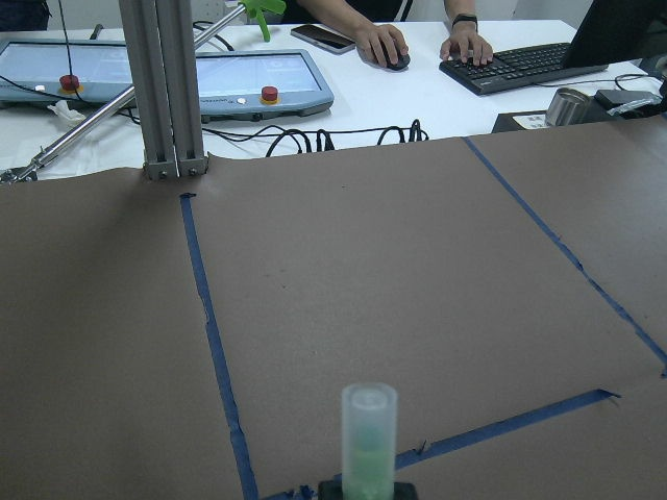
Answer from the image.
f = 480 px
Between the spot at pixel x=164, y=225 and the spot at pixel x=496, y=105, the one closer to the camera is the spot at pixel x=164, y=225.
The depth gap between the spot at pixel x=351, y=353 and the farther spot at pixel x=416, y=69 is 65.8 centimetres.
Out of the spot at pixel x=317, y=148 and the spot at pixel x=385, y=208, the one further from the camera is the spot at pixel x=317, y=148.
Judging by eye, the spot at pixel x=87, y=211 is 51.2 centimetres from the camera.
